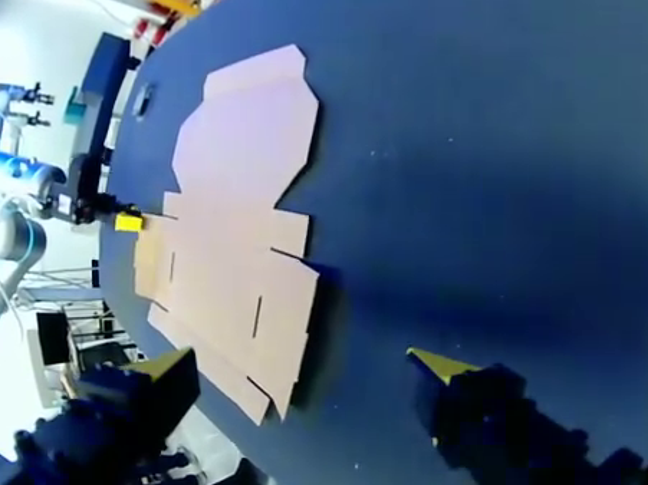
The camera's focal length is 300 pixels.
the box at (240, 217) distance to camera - 0.310 m
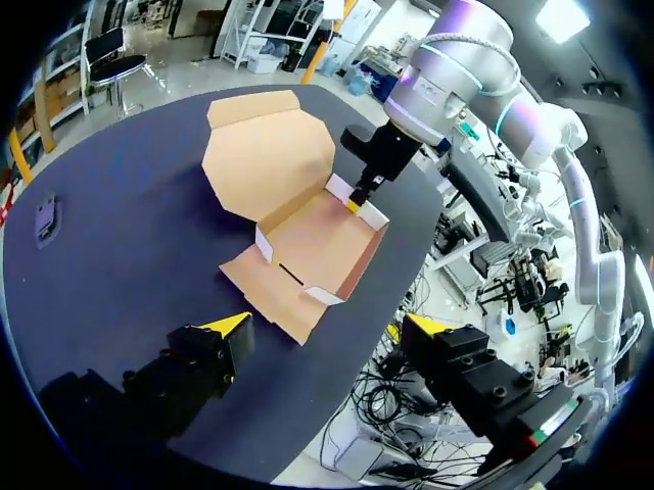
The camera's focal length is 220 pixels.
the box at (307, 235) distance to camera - 0.342 m
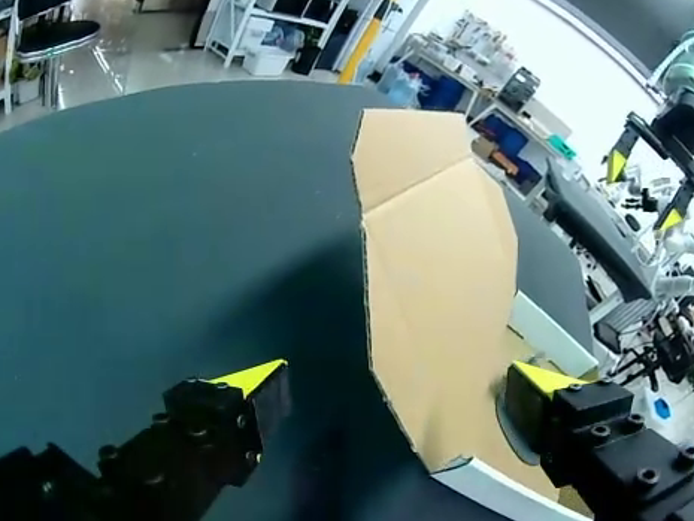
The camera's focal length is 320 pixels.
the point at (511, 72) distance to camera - 3.518 m
